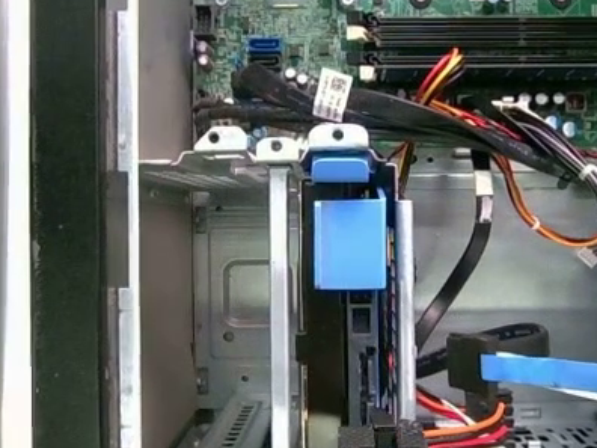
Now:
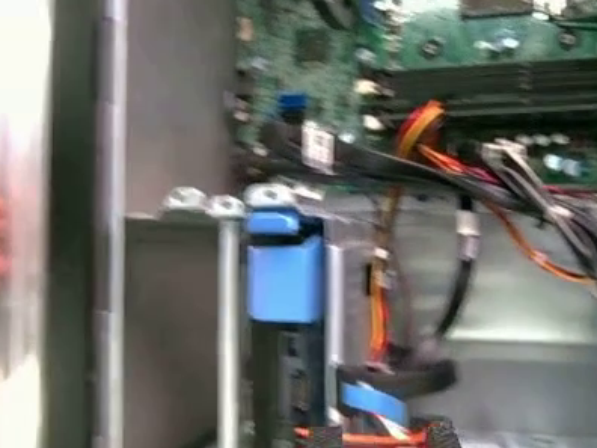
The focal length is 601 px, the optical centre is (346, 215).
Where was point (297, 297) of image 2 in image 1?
[374, 259]
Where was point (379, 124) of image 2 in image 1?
[373, 75]
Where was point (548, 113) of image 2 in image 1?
[551, 71]
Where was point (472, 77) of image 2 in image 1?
[470, 30]
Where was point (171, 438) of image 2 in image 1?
[154, 442]
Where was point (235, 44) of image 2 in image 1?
out of view
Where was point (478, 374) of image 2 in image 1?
hidden
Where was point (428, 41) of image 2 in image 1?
out of view
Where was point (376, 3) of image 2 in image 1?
out of view
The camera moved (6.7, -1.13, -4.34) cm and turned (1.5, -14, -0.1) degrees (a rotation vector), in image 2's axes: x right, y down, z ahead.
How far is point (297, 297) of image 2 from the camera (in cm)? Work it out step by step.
In image 1: (374, 259)
Lens distortion: small
With the camera's turn undone = (374, 259) rotated by (-1.5, 14, 0.1) degrees = (526, 277)
Parallax in x = 526 - 297 = 229 px
Pixels from centre = 526 - 346 = 180 px
Depth = (focal length * move right - pixels from centre * move ahead) / parallax = (601 * 6.7 - 180 * (-4.34)) / 229 = (4026.7 - (-781.2)) / 229 = 4807.9 / 229 = 21.0 cm
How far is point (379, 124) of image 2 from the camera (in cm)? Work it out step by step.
In image 1: (373, 75)
Lens distortion: small
With the camera's turn undone = (373, 75) rotated by (-1.5, 14, 0.1) degrees = (524, 86)
Parallax in x = 524 - 379 = 145 px
Pixels from centre = 524 - 346 = 178 px
Depth = (focal length * move right - pixels from centre * move ahead) / parallax = (601 * 6.7 - 178 * (-4.34)) / 145 = (4026.7 - (-772.52)) / 145 = 4799.22 / 145 = 33.1 cm
